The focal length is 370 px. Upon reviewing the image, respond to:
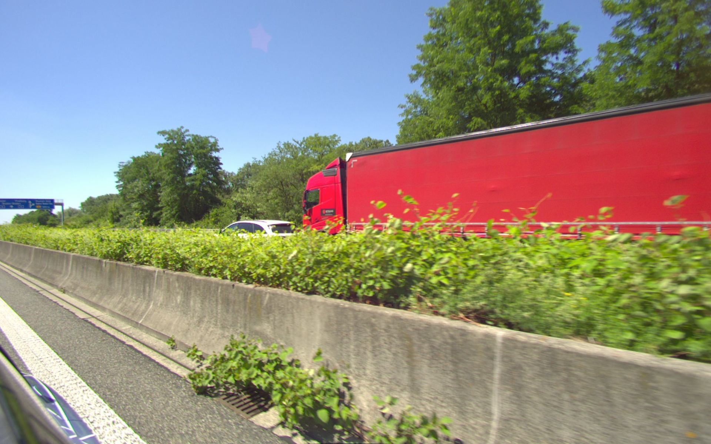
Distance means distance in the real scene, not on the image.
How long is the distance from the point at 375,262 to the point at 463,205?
3.22ft

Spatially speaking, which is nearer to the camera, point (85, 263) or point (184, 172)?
point (85, 263)

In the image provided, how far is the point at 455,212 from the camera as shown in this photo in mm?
3310

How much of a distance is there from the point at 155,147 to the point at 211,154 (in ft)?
30.2

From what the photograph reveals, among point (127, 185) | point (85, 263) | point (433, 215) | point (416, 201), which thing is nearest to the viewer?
point (416, 201)

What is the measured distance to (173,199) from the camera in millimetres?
54395

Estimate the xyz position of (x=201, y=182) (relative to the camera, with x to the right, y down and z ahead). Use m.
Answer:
(-21.94, -5.44, 54.65)

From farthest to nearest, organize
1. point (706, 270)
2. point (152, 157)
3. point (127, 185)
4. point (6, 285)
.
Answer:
point (127, 185), point (152, 157), point (6, 285), point (706, 270)

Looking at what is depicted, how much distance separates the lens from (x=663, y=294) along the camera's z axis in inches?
80.0

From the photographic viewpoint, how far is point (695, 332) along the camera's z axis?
69.4 inches

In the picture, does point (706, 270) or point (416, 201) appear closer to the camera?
point (706, 270)

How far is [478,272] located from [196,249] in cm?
419

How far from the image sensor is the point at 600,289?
2.23 metres

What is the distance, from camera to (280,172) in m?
40.9

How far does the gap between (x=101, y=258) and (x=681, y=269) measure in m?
9.07

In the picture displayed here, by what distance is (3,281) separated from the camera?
34.6 feet

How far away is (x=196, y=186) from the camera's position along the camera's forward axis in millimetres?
56206

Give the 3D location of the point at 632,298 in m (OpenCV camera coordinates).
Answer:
(1.59, 0.42, 2.08)

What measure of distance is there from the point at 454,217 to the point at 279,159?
4647 cm

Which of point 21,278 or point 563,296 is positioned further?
point 21,278

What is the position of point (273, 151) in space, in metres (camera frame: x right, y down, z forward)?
(-9.90, -8.67, 47.52)

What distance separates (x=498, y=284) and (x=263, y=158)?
46031mm

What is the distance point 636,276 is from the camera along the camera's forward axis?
2.29 m
